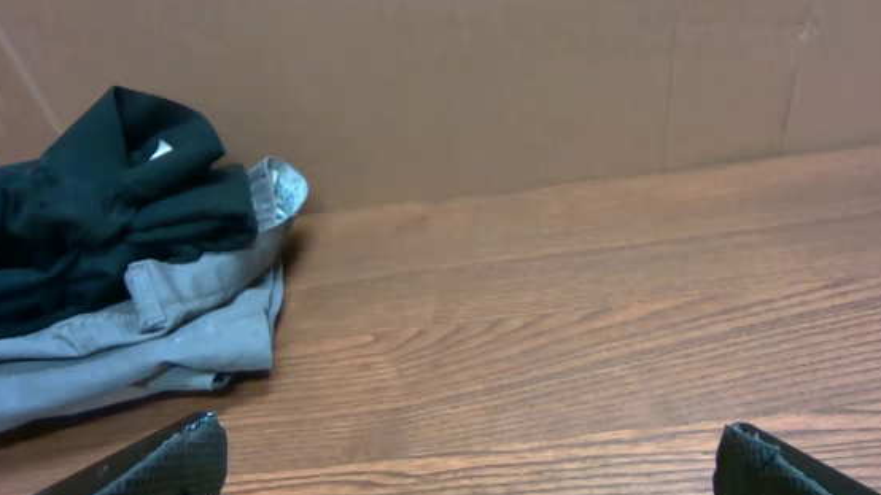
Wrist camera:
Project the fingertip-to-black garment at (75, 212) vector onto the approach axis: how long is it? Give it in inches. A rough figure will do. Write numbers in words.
Ten inches.
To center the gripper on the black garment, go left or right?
Left.
